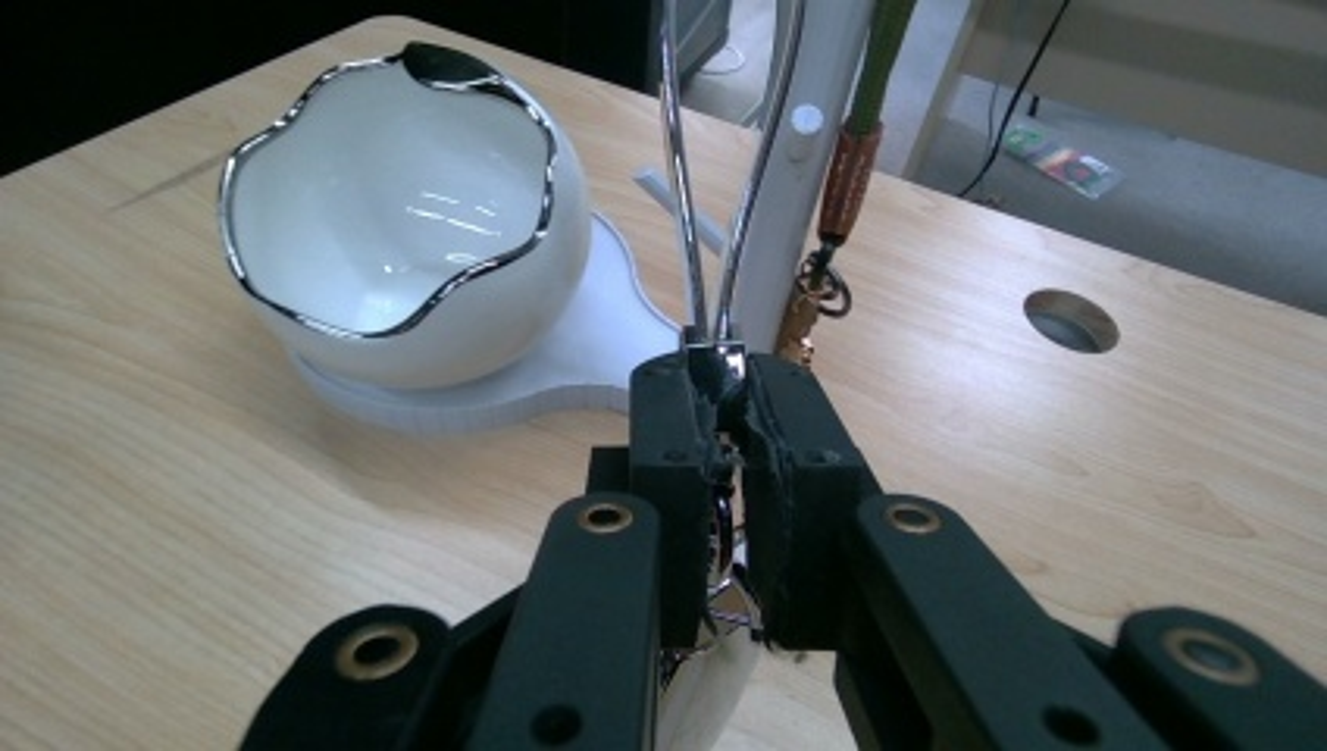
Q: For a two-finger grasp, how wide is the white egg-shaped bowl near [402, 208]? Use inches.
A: ~4.9in
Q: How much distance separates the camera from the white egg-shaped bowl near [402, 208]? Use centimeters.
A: ~30.0cm
